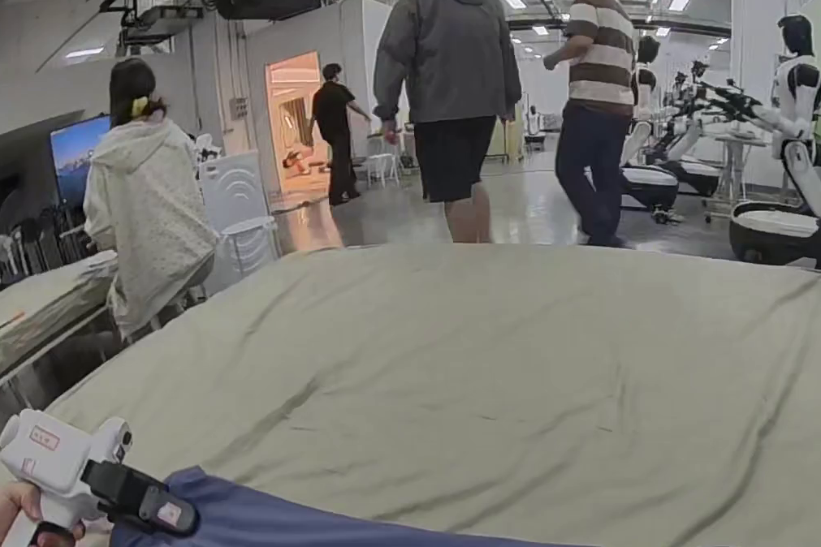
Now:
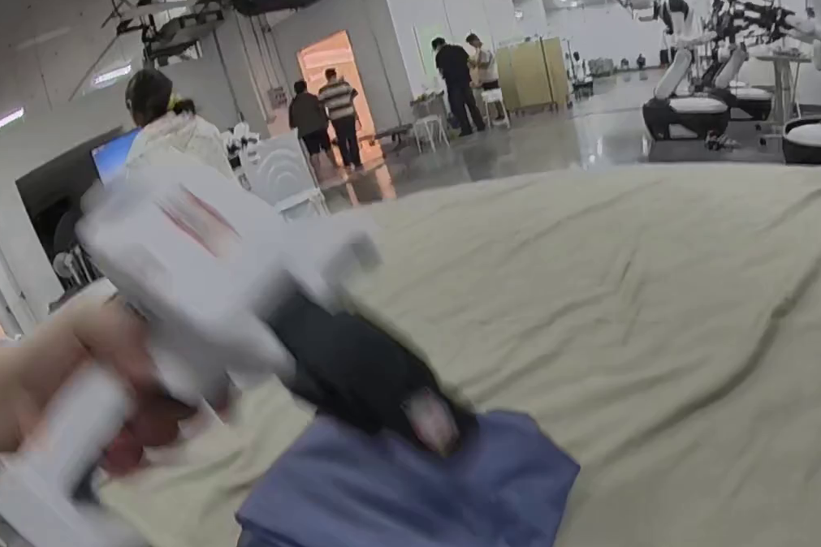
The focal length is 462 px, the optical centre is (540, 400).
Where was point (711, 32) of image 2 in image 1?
[673, 107]
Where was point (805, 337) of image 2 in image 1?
[785, 456]
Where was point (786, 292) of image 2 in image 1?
[764, 409]
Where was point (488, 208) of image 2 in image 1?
[465, 278]
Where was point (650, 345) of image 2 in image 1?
[652, 459]
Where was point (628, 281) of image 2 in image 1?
[622, 386]
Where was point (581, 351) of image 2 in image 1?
[590, 460]
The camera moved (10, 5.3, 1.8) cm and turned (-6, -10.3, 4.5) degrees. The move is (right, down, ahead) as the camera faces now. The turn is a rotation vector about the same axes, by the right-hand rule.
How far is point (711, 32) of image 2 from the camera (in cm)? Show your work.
Match in image 1: (673, 107)
Lens distortion: too large to triangulate
Depth by eye ~ 275.3 cm
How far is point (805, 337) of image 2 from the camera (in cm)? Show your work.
Match in image 1: (785, 456)
Lens distortion: too large to triangulate
Depth by eye ~ 39.8 cm
